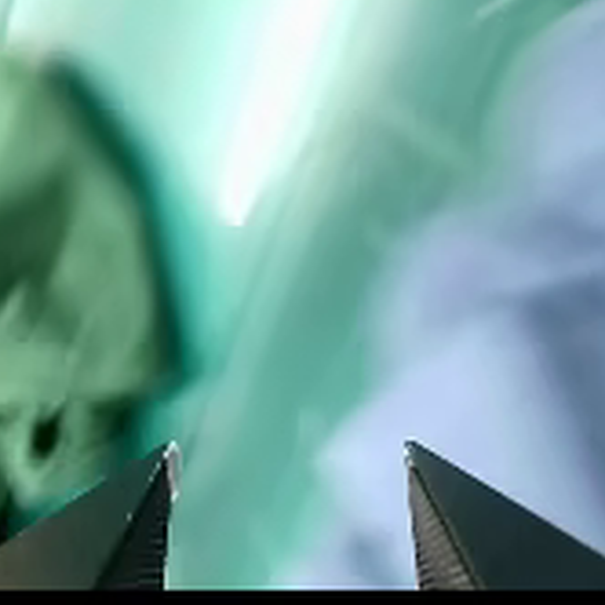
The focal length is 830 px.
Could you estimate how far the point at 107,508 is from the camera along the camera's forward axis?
13.1 cm

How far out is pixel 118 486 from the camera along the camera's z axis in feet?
0.460

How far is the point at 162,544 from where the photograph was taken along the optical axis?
0.500ft

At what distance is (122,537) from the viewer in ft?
0.415

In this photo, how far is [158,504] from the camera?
5.81 inches

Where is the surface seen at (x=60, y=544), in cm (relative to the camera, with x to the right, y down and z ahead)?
(-3.5, 3.5, 11.8)

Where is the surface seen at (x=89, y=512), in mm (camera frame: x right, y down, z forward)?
(-34, 33, 130)

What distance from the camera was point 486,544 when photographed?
120 mm

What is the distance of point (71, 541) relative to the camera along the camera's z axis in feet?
0.390

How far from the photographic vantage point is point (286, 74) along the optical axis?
32.6 cm

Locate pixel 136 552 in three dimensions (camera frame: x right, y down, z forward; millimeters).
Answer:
(-27, 41, 135)

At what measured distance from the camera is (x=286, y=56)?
32.6cm
